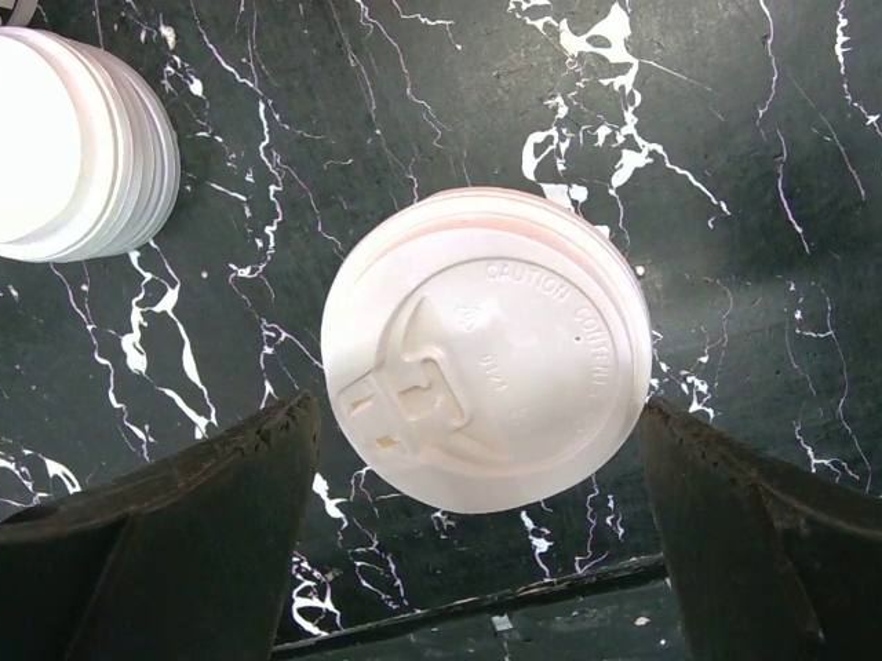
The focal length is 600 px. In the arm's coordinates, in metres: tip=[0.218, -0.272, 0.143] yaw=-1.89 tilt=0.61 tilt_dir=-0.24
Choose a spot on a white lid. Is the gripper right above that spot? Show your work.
White lid: at (487, 338)
Going straight down, the gripper lands at: (478, 398)
Error right in the picture ~ 0.002 m
Error up in the picture ~ 0.016 m
Picture right, in the arm's axes = (cos(yaw), sin(yaw)) = (cos(-1.89), sin(-1.89)) = (-0.314, -0.949)
Picture up, in the arm's axes = (-sin(yaw), cos(yaw)) = (0.949, -0.314)
Move = error right * picture right + error up * picture up = 0.002 * (-0.314, -0.949) + 0.016 * (0.949, -0.314) = (0.015, -0.007) m
New position = tip + move = (0.218, -0.272) + (0.015, -0.007) = (0.233, -0.279) m
Distance to move = sqrt(0.015**2 + (-0.007)**2) = 0.017 m
Lined up (within 0.02 m)? 0.017 < 0.02, so yes
